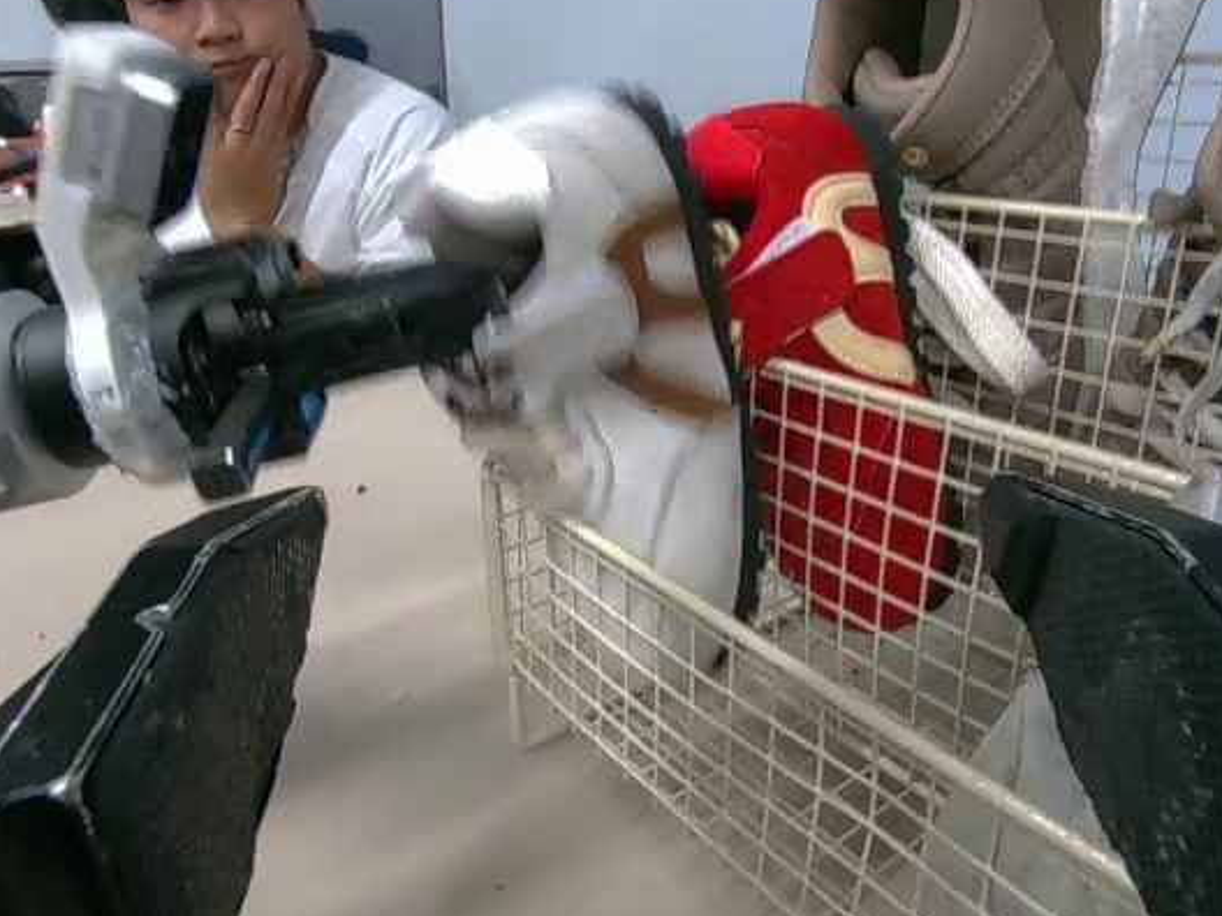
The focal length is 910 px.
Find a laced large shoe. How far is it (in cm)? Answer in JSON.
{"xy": [607, 403], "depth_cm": 24.8}
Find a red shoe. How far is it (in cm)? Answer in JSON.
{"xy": [818, 276], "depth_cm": 25.2}
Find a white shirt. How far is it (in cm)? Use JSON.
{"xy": [369, 126], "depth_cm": 91.9}
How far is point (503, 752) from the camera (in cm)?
32.3
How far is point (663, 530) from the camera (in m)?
0.252
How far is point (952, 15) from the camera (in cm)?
28.9
